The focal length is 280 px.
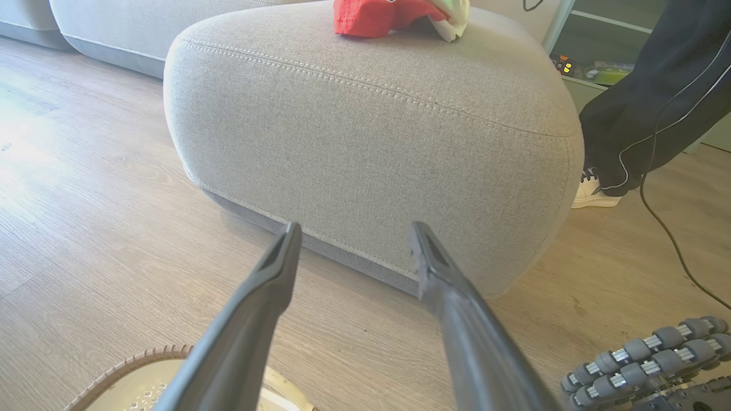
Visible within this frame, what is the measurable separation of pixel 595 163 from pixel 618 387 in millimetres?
663

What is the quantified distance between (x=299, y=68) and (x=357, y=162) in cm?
12.3

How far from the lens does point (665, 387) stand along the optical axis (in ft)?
0.941

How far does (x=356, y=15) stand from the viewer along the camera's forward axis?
31.0 cm

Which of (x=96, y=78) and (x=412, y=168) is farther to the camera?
(x=96, y=78)

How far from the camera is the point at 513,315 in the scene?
19.38 inches

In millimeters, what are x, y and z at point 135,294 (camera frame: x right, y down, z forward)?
(-355, 151, 429)

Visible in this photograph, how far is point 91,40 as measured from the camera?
0.976 meters

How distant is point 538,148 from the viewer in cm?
26.3

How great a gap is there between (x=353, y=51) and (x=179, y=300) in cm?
44.1

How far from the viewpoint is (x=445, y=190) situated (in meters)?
0.292

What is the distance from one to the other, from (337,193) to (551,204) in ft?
0.767

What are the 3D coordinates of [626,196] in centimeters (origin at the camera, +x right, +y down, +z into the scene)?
(85.9, -0.4, 88.6)

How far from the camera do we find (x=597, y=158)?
0.747m

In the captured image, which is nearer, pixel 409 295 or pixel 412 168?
pixel 412 168

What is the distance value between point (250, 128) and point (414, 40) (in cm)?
23.0

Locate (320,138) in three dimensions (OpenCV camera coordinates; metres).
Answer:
(-0.049, -0.068, 0.322)

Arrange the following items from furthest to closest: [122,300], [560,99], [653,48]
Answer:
[653,48]
[122,300]
[560,99]

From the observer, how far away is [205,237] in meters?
0.531

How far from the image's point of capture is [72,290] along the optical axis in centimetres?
41.6

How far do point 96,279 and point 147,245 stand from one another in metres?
0.088

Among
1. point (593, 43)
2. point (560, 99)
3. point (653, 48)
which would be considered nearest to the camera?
point (560, 99)
